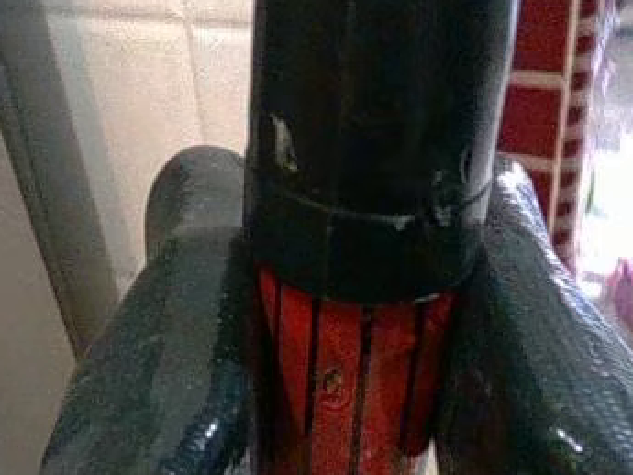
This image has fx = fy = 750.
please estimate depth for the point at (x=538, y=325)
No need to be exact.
roughly 0.07m
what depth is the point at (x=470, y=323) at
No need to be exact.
roughly 0.07m
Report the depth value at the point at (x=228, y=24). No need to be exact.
roughly 0.48m
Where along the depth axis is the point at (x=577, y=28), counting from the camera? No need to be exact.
roughly 0.38m
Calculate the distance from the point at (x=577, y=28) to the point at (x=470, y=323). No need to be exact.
roughly 0.35m
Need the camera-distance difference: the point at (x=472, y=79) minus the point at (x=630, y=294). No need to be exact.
roughly -1.11m
